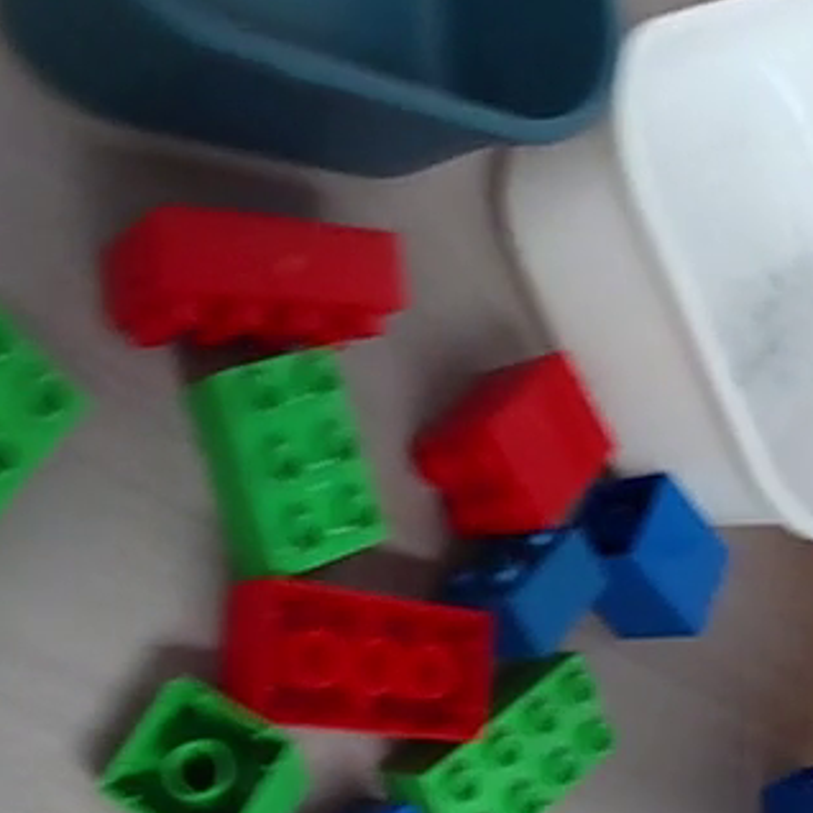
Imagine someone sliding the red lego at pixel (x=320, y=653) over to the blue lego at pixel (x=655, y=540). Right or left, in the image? right
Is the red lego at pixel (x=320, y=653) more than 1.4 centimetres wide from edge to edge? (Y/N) Y
